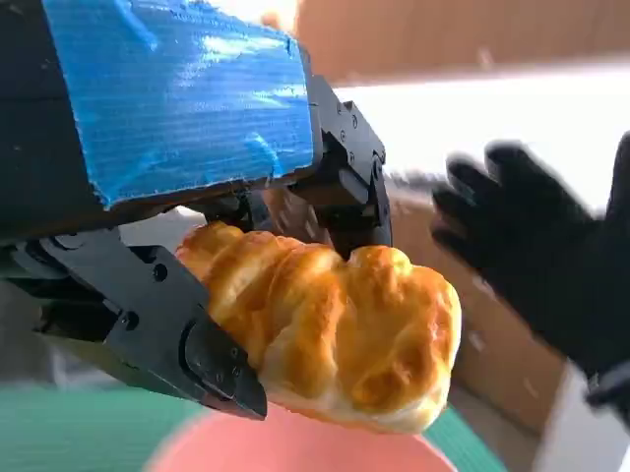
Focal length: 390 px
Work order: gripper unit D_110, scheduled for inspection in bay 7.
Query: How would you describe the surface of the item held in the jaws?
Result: Bumpy, glossy and golden-brown
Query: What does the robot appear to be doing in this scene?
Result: It is gripping a piece of bread and holding it above a pink object.
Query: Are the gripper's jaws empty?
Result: No, they are holding something.
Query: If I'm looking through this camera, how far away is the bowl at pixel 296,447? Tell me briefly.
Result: About 30 centimeters from the camera.
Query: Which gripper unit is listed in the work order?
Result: D_110
